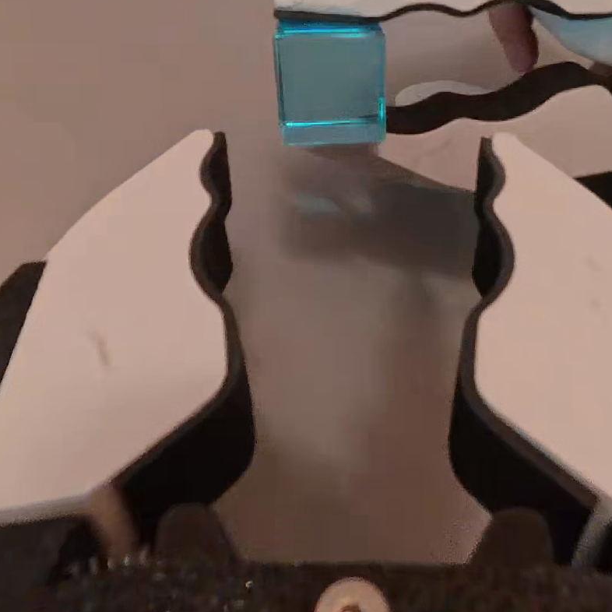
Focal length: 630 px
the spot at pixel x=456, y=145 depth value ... 153 mm
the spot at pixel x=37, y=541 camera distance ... 65 mm
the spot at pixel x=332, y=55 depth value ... 132 mm
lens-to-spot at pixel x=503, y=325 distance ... 80 mm
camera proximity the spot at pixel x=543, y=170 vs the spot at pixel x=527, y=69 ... the spot at pixel x=543, y=170
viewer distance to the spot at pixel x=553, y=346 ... 77 mm
